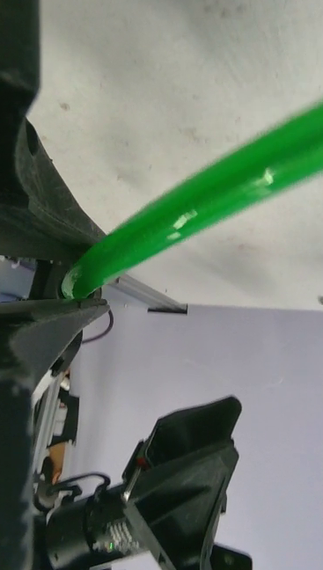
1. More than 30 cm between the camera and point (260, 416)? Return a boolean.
True
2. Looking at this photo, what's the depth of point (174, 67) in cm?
17.8
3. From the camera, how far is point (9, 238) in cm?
9.1
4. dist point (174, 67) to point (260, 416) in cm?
58.3
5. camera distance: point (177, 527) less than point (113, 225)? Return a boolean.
True
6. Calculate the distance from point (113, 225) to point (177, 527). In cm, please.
26.9
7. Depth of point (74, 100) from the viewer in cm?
21.2
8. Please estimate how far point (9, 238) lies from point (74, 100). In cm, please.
15.3
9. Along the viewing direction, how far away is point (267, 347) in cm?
66.0
